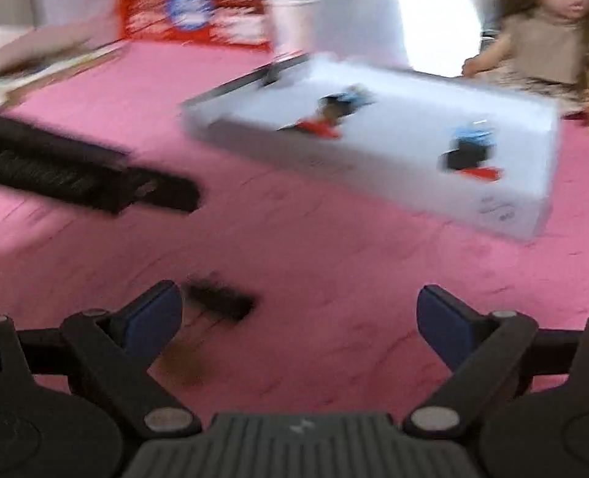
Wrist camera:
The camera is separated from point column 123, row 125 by 42.0 centimeters.
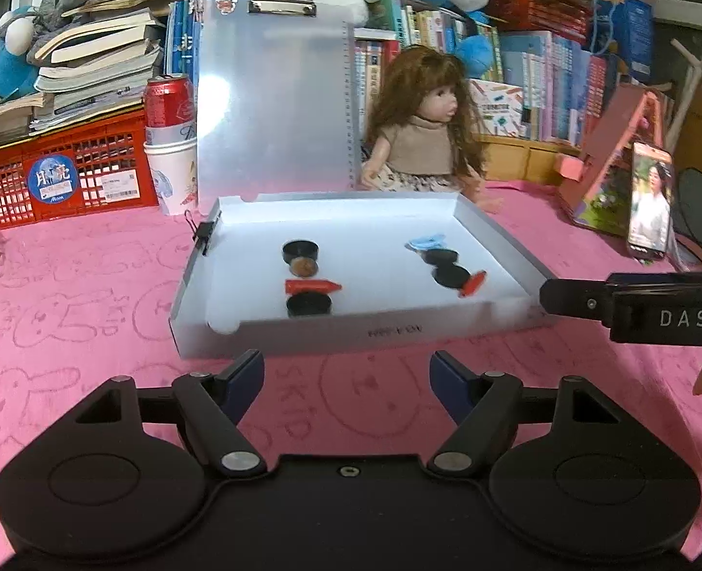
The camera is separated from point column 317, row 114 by 45.6 centimeters.
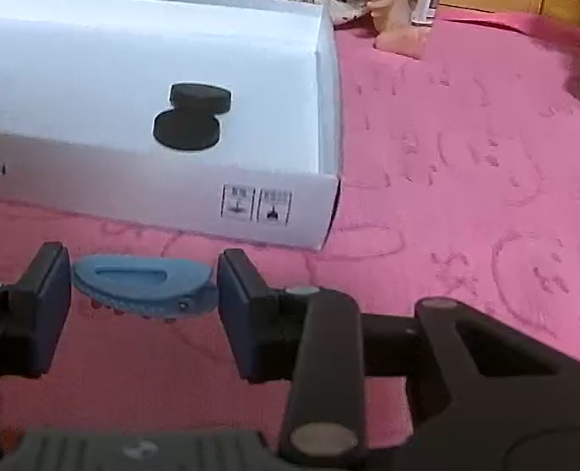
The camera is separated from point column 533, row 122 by 38.4 centimeters.
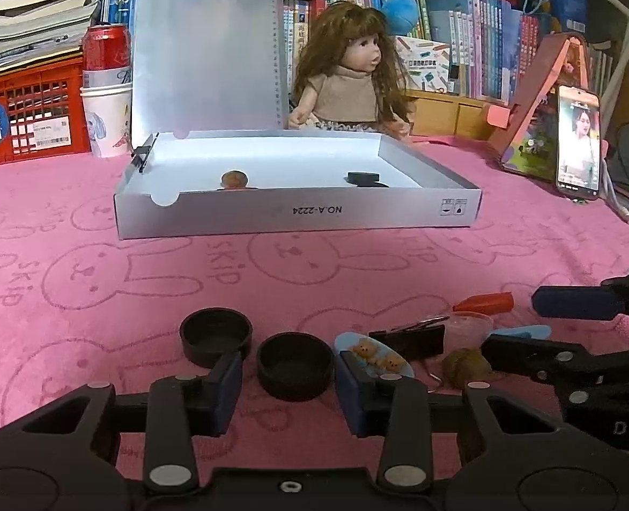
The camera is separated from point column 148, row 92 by 47.0 centimeters.
